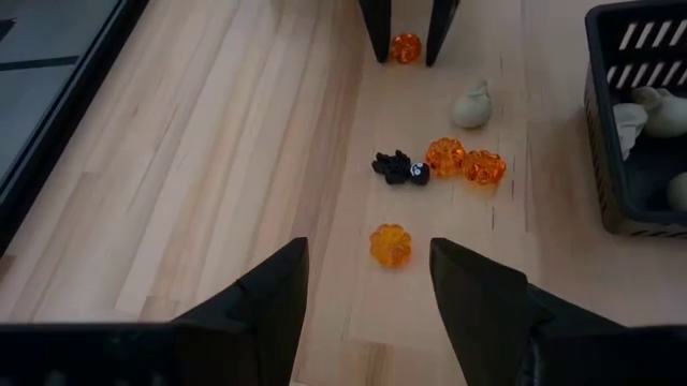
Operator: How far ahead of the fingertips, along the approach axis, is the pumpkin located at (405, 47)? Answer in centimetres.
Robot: 17.9
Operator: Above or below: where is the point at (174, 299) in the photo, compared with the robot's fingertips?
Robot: below
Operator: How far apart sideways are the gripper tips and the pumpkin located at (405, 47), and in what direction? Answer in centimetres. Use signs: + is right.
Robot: 3.3
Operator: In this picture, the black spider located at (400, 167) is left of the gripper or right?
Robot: right
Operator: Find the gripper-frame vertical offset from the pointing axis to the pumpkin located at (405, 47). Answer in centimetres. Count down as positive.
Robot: -7.1
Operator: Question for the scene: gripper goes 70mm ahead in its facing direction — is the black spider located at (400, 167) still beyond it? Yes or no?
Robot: yes
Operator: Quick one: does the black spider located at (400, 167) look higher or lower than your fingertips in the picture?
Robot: higher
